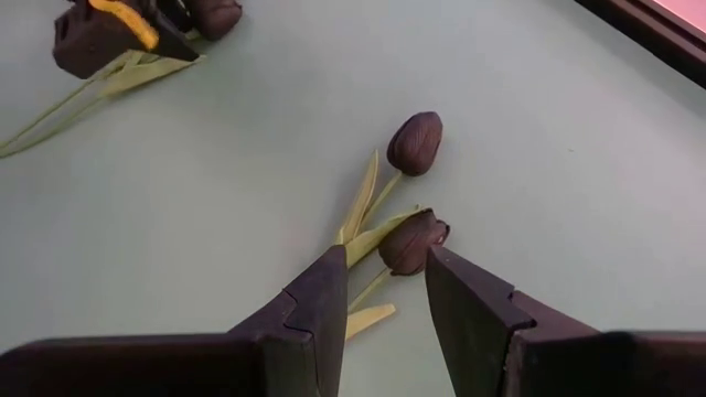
<question>closer one? pixel (562, 250) / pixel (38, 120)
(A) pixel (562, 250)
(B) pixel (38, 120)</question>
<answer>(A)</answer>
<question>Estimate the depth separation of pixel (237, 75) relative to pixel (536, 56).
(A) 71 mm
(B) 43 mm</question>
<answer>(B)</answer>
<question>What's the range from the camera to pixel (685, 78)?
(A) 166 mm
(B) 252 mm</question>
<answer>(B)</answer>
<question>How far away does pixel (340, 153) sit from the point where this was shot?
(A) 418 mm
(B) 629 mm
(C) 278 mm
(D) 184 mm</question>
<answer>(C)</answer>
<question>what is distance of pixel (475, 280) to the camera
(A) 113 mm
(B) 80 mm
(C) 161 mm</question>
<answer>(B)</answer>
<question>Measure how far pixel (685, 78) and pixel (237, 75) are from each other.
(A) 349 mm
(B) 760 mm</question>
<answer>(A)</answer>
